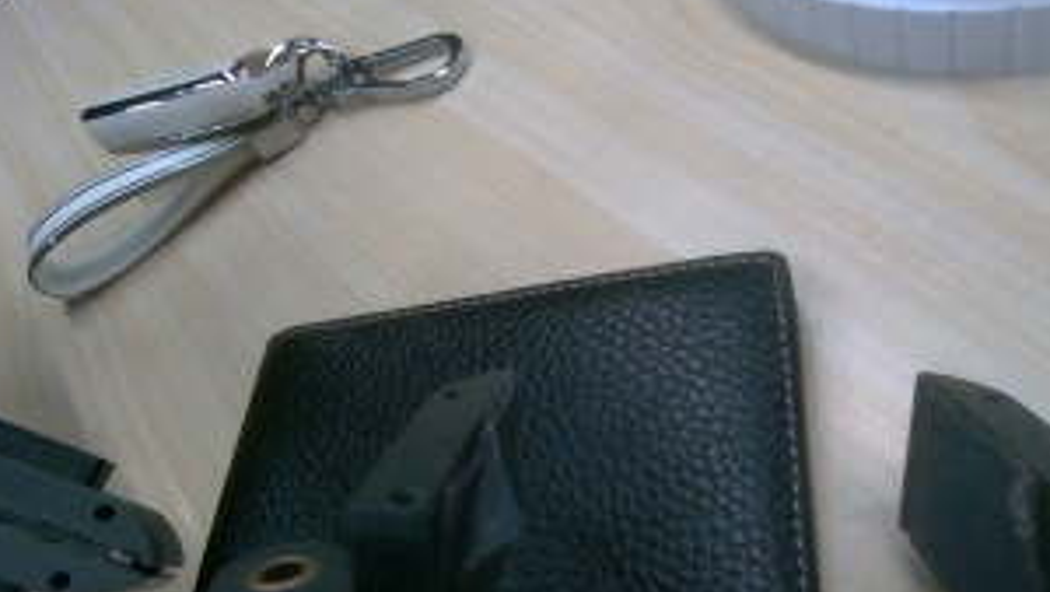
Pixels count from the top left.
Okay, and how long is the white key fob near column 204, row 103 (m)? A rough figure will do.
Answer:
0.06m.
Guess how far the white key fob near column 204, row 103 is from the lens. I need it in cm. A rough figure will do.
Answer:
Estimated at 21cm.
